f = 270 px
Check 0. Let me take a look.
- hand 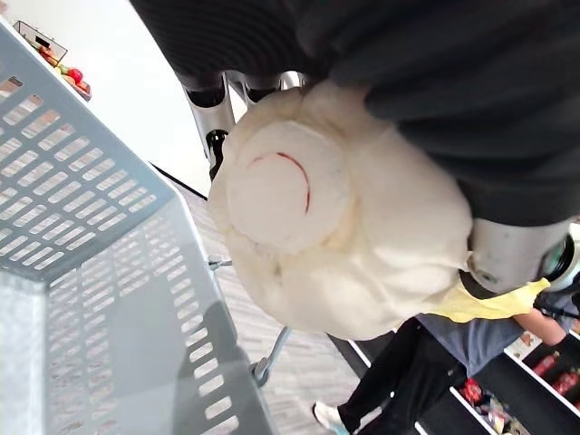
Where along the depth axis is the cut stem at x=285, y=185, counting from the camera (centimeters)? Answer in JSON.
{"answer_cm": 7.9}
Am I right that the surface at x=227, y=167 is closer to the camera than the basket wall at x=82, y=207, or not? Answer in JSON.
{"answer": true}
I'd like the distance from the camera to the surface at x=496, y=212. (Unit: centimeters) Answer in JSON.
{"answer_cm": 6.1}
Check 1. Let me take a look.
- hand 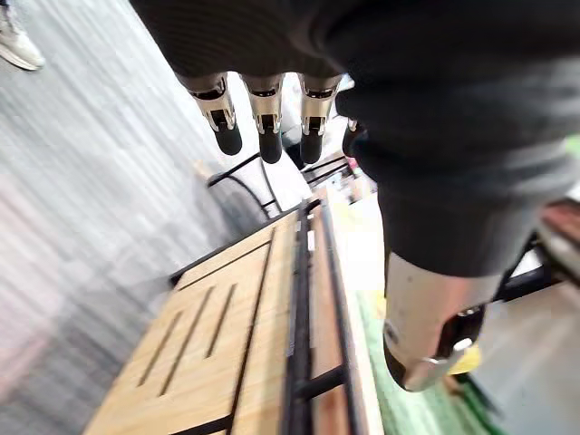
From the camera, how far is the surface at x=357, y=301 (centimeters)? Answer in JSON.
{"answer_cm": 34.0}
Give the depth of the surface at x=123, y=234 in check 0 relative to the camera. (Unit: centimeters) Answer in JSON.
{"answer_cm": 29.5}
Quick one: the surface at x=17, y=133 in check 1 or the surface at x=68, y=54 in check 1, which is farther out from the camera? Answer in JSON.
{"answer": "surface at x=68, y=54 in check 1"}
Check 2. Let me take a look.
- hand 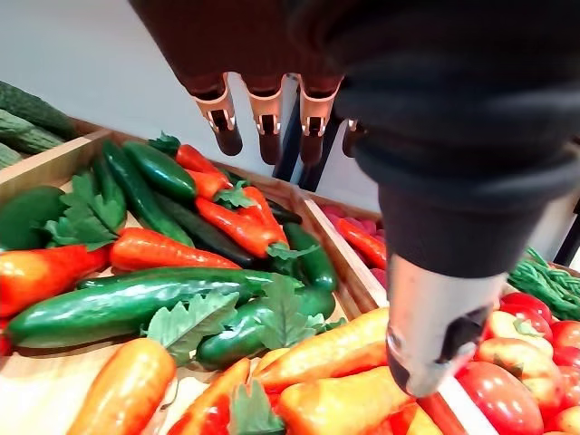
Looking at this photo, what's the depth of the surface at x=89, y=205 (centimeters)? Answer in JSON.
{"answer_cm": 25.4}
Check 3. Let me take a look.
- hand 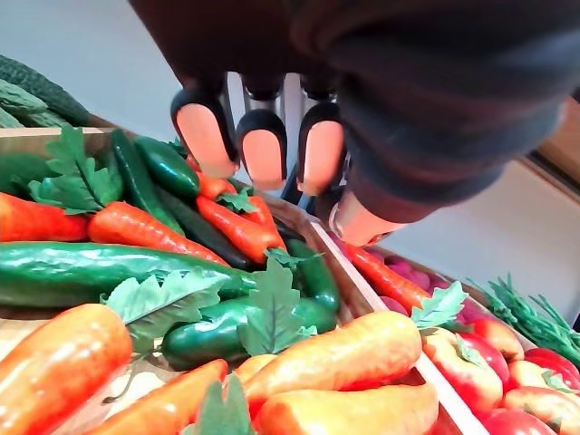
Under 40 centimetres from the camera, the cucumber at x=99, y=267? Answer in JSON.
{"answer": true}
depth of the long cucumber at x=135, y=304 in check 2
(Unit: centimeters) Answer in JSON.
{"answer_cm": 20.1}
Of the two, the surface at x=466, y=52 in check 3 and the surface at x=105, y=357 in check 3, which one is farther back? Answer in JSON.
{"answer": "surface at x=105, y=357 in check 3"}
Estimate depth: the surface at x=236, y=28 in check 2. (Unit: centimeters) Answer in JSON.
{"answer_cm": 6.4}
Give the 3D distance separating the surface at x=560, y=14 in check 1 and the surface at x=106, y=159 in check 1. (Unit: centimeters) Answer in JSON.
{"answer_cm": 110.8}
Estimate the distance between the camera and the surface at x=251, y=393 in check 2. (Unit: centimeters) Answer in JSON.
{"answer_cm": 13.5}
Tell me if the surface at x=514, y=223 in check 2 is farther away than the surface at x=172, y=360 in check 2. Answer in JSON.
{"answer": false}
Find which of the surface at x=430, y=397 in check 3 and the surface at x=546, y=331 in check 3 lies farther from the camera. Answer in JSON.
{"answer": "surface at x=546, y=331 in check 3"}
